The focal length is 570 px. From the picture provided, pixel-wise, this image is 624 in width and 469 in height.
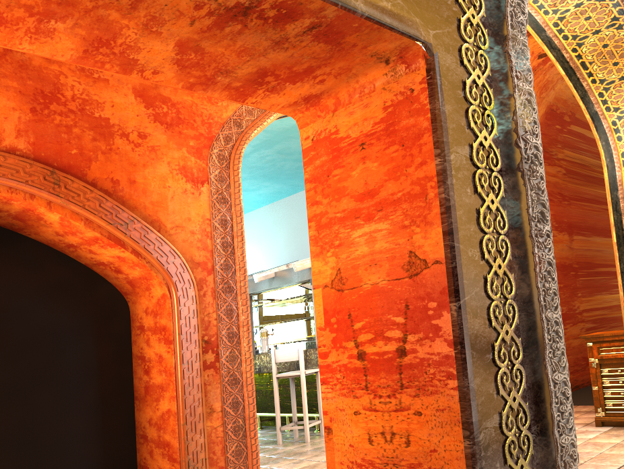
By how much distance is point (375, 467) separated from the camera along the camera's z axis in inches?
118

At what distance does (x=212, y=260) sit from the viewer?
555 cm

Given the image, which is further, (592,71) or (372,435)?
(592,71)

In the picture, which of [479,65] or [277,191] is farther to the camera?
[277,191]

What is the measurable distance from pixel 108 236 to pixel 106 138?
0.81m

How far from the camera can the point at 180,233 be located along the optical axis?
543cm

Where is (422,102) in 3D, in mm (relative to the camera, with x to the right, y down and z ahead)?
(534, -659, 2867)

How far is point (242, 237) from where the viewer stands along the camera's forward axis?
18.6ft

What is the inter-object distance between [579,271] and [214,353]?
6940mm

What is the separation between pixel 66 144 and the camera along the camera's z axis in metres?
5.06

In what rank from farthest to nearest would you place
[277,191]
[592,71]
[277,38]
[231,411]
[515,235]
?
[277,191]
[592,71]
[231,411]
[515,235]
[277,38]

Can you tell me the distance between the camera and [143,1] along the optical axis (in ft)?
8.22

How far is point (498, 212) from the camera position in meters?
2.91

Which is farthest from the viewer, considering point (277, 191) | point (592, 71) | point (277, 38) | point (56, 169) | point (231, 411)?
point (277, 191)

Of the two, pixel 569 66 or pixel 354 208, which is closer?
pixel 354 208

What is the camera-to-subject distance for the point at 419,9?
283 cm

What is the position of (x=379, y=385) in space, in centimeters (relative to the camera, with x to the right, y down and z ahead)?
(36, 80, 302)

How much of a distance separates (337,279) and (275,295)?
31.5 feet

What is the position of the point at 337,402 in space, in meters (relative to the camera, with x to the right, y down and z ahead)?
(0.15, 0.95, 3.29)

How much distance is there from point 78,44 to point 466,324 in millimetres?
2100

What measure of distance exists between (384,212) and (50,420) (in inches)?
147

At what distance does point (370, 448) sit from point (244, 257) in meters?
2.90

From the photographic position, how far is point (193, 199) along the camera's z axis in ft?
18.3
